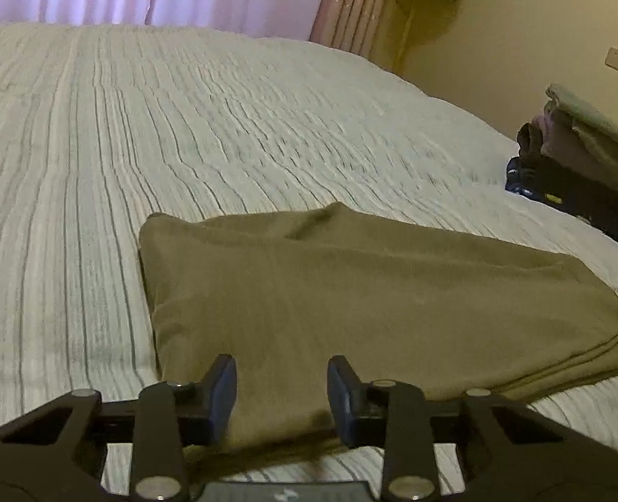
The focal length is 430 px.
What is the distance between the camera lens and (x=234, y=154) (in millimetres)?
500

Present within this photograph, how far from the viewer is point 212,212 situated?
0.345 m

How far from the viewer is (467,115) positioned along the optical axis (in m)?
1.102

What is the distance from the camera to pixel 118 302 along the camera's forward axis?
0.230 meters

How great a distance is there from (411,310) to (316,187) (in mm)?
230

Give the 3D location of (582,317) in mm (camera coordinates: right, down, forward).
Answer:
(251, 58, 332)

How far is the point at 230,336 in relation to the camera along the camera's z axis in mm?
212

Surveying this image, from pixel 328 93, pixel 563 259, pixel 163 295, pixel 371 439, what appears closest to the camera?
pixel 371 439

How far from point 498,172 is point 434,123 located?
0.707 feet

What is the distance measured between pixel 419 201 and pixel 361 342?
301mm

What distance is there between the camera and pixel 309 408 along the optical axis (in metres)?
0.182

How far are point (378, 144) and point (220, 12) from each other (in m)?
1.454

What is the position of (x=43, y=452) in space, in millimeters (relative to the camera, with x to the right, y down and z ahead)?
(-47, 36, 60)

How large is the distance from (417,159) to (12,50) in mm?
847

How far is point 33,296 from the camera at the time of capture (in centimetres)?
21.0

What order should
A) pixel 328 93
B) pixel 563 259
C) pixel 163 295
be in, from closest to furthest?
pixel 163 295, pixel 563 259, pixel 328 93

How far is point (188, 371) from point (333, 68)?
1.115 m

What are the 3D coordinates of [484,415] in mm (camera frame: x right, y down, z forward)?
(38, 35, 82)

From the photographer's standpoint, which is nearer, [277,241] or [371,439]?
[371,439]

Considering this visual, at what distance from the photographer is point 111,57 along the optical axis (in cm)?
75.0

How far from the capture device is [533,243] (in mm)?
510

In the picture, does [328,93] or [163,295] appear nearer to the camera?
[163,295]
